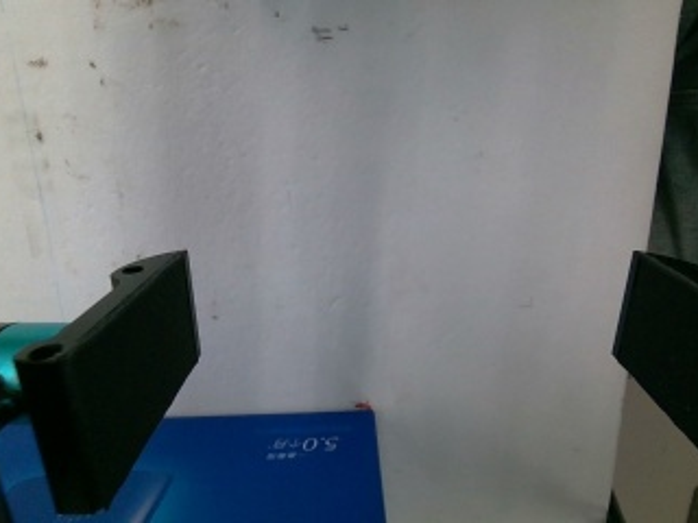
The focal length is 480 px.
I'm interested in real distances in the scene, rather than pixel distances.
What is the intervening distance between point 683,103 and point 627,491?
29.4 cm

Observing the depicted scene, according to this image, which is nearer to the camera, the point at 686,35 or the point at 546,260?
the point at 546,260

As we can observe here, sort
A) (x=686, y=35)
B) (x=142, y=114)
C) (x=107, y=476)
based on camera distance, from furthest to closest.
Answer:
1. (x=686, y=35)
2. (x=142, y=114)
3. (x=107, y=476)

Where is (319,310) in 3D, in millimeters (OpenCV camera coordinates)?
(-15, 25, 243)

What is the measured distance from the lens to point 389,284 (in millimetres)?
240

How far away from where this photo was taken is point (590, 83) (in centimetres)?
21.6

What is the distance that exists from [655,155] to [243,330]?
0.731ft

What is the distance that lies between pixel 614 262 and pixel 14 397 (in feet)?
0.823

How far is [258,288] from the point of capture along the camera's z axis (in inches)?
9.46

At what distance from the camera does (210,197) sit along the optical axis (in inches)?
8.98

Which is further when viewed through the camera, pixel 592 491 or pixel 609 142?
pixel 592 491

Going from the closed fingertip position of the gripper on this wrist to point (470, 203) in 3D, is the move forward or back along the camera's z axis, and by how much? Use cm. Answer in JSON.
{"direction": "forward", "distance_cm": 11.7}

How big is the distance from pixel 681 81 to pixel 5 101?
1.365ft

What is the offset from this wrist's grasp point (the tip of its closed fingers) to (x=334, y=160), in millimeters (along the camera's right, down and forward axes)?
(-20, -55, 111)

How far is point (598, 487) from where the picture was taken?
274mm

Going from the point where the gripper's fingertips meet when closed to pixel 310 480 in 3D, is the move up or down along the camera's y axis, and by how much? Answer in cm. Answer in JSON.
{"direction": "down", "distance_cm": 8.7}

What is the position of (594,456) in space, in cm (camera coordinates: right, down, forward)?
(14.2, 11.3, 26.8)

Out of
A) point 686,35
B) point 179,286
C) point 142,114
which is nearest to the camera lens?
point 179,286

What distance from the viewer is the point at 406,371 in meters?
0.253

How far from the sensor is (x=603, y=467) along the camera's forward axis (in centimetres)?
27.0

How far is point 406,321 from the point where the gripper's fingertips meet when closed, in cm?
13.5

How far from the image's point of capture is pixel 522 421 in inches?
10.29

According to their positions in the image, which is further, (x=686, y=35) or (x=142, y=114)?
(x=686, y=35)

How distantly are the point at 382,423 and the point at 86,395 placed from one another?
21.4 centimetres

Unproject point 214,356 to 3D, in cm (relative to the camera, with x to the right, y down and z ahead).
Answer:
(-7.0, 5.0, 24.9)

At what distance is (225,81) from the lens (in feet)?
0.705

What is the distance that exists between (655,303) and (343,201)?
157mm
